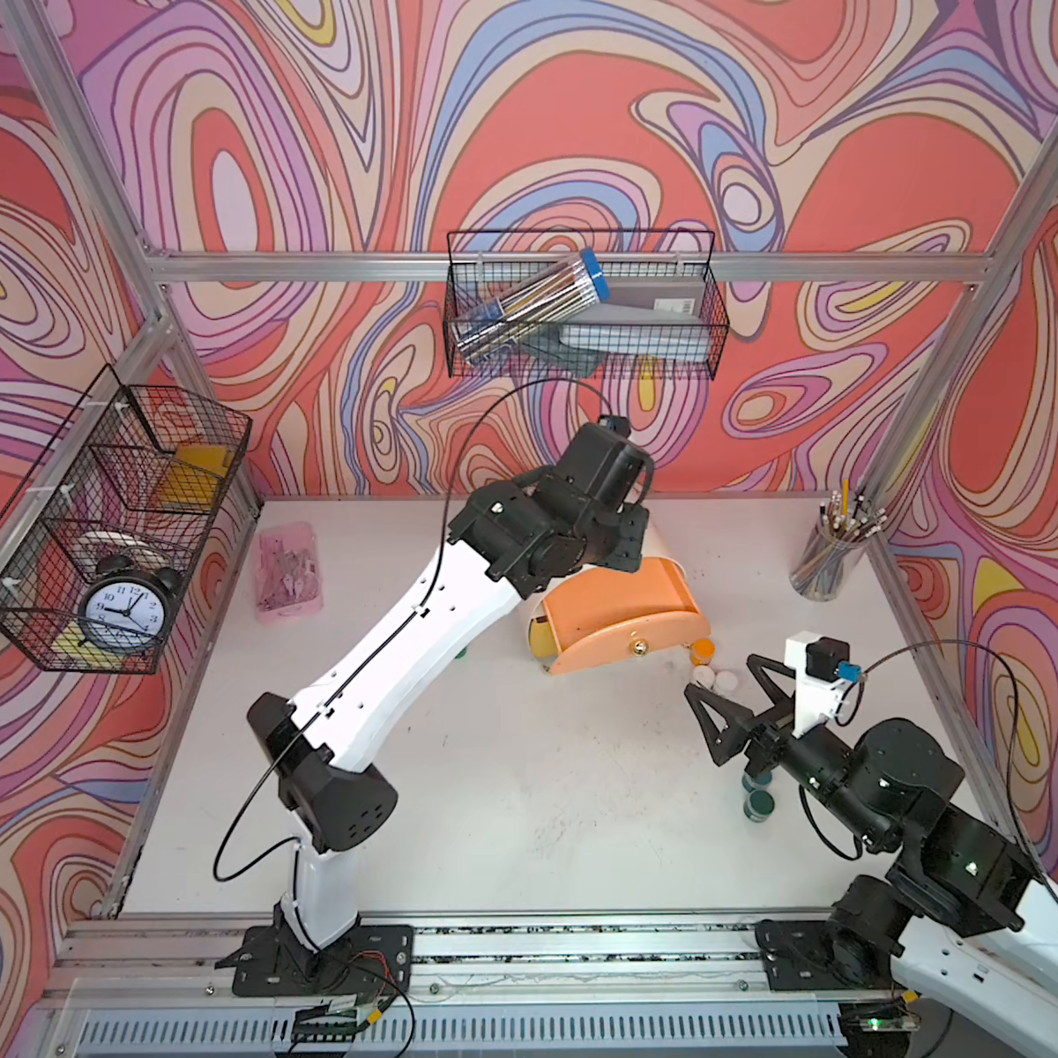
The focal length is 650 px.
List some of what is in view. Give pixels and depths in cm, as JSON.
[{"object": "pencil holder cup", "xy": [845, 522], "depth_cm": 96.8}, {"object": "pink plastic case", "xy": [286, 575], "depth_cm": 109.1}]
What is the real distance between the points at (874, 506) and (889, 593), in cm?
23.0
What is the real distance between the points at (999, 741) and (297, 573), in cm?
111.6
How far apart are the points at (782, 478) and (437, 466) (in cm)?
66.2
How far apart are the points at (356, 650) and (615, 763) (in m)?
0.543
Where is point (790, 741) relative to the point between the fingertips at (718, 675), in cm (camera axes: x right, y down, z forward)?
4.2, 4.6, -8.6
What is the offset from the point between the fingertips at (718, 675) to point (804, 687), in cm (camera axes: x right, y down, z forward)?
4.7, -0.9, -10.5
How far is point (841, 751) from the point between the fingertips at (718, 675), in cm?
14.0
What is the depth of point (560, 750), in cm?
91.6
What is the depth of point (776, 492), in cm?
127.4
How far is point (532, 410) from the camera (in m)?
1.132
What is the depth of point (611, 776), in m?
0.896
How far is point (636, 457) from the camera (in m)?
0.521
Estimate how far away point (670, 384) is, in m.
1.094
